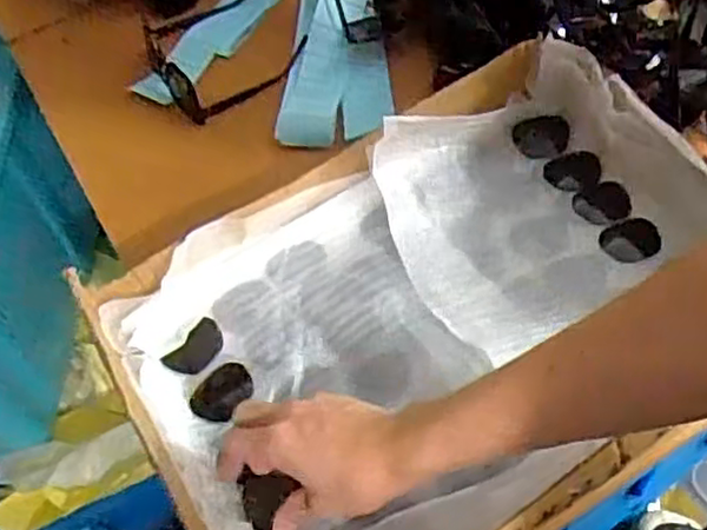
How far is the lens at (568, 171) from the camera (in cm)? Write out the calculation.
Edge pixels: (543, 171), (601, 171)
Actual size ≈ 5.3 cm
Size in the image = 601 - 543 = 58 px
Focal length ≈ 800 px
Depth = focal length · actual size / size in the image = 800 · 5.3 / 58 = 73.1 cm
